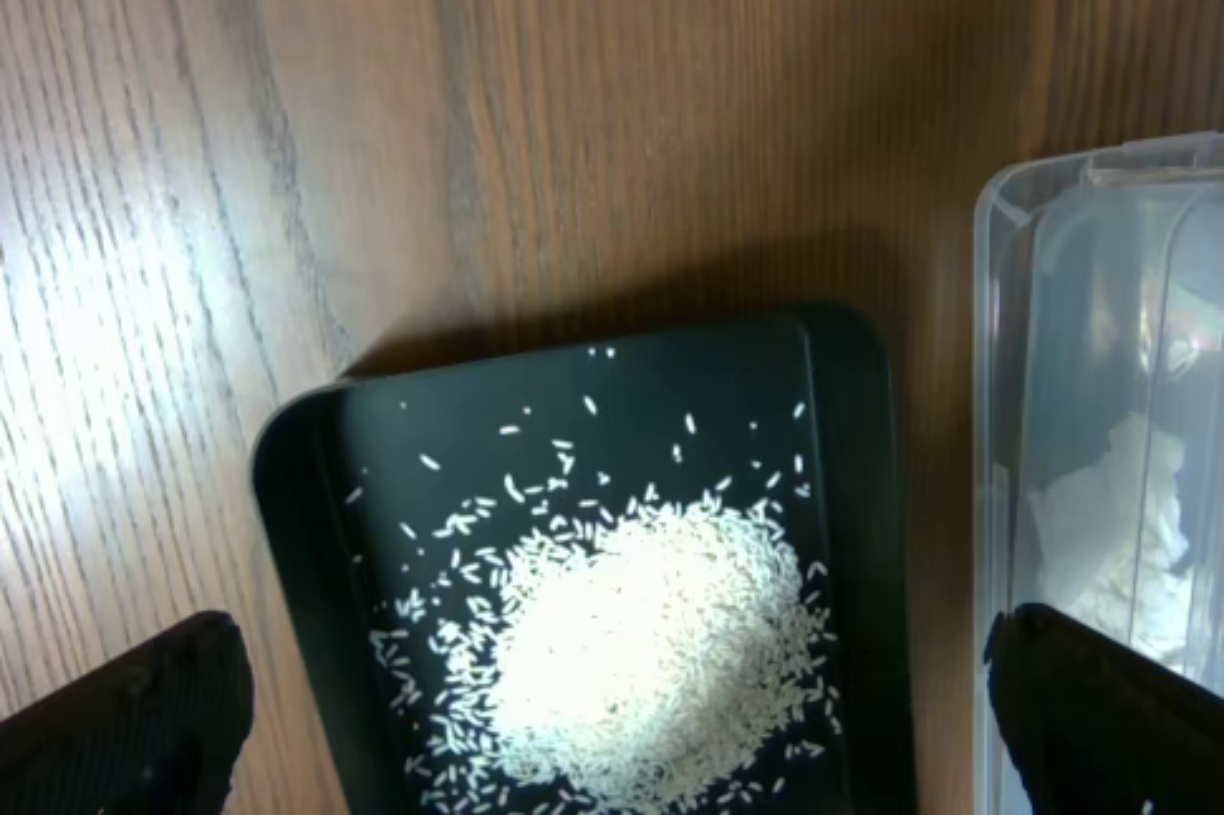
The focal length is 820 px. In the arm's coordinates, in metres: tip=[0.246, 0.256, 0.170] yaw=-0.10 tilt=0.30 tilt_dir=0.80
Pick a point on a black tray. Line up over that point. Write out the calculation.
Black tray: at (728, 374)
Spot straight below the gripper: (508, 343)
Gap right in the image ≈ 0.075 m
Gap up in the image ≈ -0.013 m
Image right, in the arm's axes = (cos(yaw), sin(yaw)) = (cos(-0.10), sin(-0.10)) = (0.995, -0.100)
Image up, in the arm's axes = (-sin(yaw), cos(yaw)) = (0.100, 0.995)
Move = gap right * image right + gap up * image up = 0.075 * (0.995, -0.100) + (-0.013) * (0.100, 0.995) = (0.073, -0.020) m
New position = tip + move = (0.246, 0.256) + (0.073, -0.020) = (0.319, 0.236) m
Length of the move = sqrt(0.073^2 + (-0.020)^2) = 0.076 m
Already lined up (within 0.02 m)? 0.076 >= 0.02, so no
